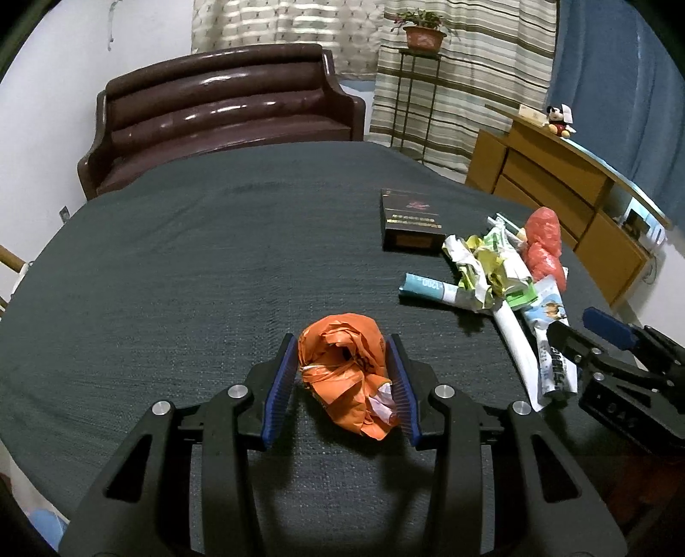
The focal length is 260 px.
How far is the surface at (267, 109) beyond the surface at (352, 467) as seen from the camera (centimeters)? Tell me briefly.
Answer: Around 146.9 cm deeper.
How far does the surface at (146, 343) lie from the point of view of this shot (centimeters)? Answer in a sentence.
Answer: It's 14.4 cm away.
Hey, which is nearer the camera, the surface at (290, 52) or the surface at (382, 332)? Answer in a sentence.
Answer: The surface at (382, 332) is in front.
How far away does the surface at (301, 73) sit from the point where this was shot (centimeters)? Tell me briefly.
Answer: Estimated at 157.9 cm.
